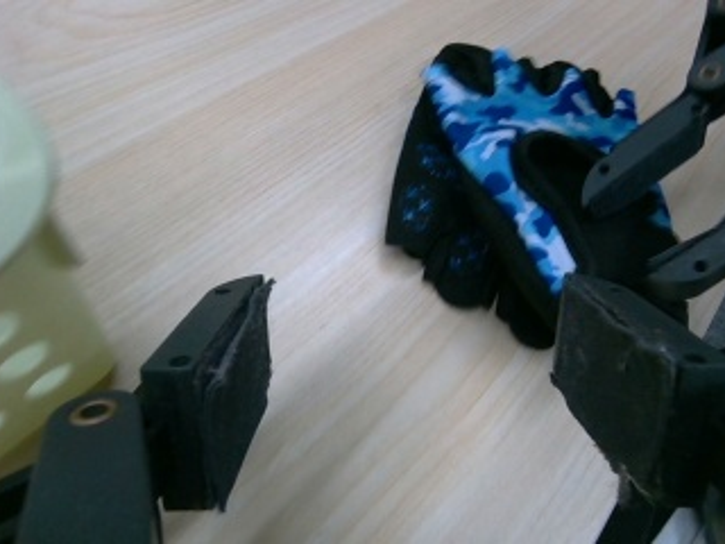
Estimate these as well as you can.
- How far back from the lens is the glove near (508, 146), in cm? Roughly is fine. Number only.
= 16
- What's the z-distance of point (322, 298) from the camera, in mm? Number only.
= 155
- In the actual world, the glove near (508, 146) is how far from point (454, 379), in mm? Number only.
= 76
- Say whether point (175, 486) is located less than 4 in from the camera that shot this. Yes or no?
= yes
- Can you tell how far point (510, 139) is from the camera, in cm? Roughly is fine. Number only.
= 16
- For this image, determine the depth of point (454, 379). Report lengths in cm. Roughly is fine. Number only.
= 15
